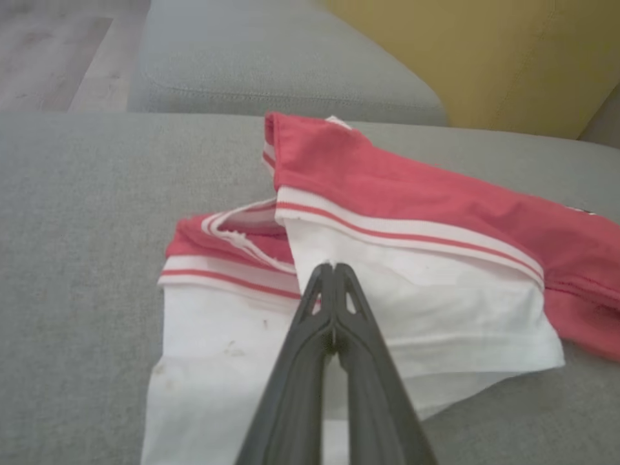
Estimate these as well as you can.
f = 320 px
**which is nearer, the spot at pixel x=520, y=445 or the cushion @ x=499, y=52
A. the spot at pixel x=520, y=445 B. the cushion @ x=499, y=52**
A.

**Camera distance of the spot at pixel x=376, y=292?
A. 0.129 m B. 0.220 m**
A.

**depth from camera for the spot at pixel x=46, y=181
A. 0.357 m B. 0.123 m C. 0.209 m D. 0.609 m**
C.

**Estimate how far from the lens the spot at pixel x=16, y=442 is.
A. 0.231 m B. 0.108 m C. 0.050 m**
B.

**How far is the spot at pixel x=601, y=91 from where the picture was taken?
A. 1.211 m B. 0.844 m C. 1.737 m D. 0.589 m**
D.

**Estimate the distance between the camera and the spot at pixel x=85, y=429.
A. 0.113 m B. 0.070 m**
A.

